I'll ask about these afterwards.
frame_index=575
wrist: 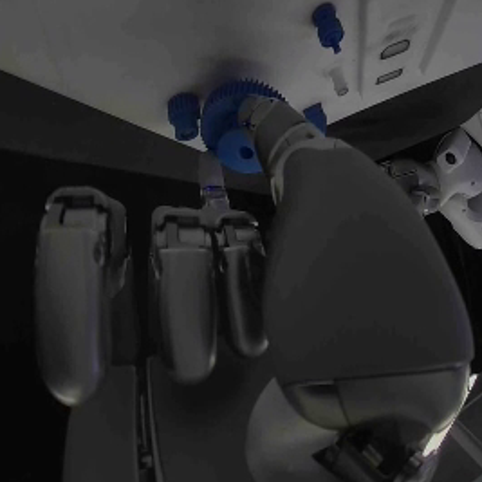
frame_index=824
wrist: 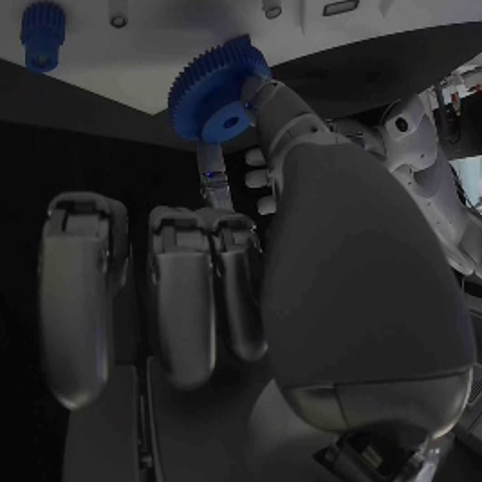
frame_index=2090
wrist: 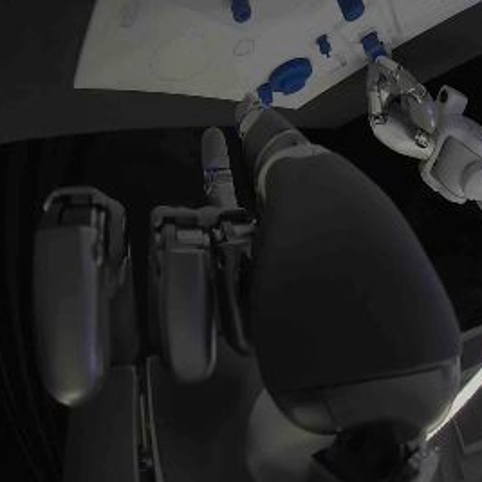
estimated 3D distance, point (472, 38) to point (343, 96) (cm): 33.6
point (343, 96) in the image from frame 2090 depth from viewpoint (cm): 47.3
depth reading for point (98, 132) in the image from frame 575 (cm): 15.8
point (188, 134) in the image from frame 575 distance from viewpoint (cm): 15.1
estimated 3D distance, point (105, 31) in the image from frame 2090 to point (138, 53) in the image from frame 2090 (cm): 3.8
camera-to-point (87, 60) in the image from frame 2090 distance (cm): 14.9
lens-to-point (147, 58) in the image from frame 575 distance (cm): 10.5
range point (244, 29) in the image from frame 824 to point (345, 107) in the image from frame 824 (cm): 40.8
